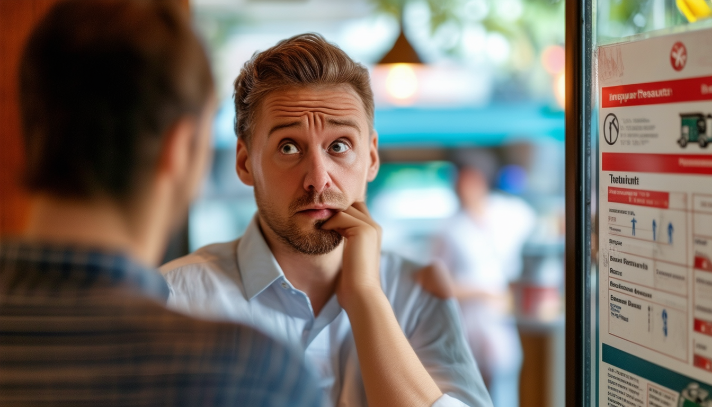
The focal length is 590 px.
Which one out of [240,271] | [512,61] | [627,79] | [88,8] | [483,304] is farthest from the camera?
[512,61]

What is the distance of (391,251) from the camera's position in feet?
5.27

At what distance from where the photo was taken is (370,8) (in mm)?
5965

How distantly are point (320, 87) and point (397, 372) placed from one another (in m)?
0.63

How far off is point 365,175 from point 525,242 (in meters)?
3.15

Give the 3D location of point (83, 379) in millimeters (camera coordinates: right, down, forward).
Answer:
(-320, 207, 696)

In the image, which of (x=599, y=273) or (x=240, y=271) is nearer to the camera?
(x=599, y=273)

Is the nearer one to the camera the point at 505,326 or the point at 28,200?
the point at 28,200

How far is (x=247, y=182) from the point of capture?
1.48 meters

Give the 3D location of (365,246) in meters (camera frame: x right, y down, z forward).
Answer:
(0.02, 0.09, 1.32)

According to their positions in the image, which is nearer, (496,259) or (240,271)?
(240,271)

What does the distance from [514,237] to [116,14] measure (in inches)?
147

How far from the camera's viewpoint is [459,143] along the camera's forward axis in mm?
4504

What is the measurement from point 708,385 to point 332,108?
2.88ft

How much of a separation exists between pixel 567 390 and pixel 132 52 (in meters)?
1.03

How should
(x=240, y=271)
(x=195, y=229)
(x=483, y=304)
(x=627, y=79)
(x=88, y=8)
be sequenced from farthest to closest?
(x=195, y=229)
(x=483, y=304)
(x=240, y=271)
(x=627, y=79)
(x=88, y=8)

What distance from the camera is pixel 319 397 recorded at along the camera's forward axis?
0.78 metres

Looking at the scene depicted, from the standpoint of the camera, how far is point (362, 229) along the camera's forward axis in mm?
1331

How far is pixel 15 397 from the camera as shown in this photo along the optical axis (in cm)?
71

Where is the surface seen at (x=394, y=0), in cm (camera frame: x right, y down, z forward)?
(34, -180, 527)

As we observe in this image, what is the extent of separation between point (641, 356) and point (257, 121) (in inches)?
36.3

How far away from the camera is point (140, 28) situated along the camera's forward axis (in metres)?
0.74

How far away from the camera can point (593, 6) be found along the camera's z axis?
3.75 ft
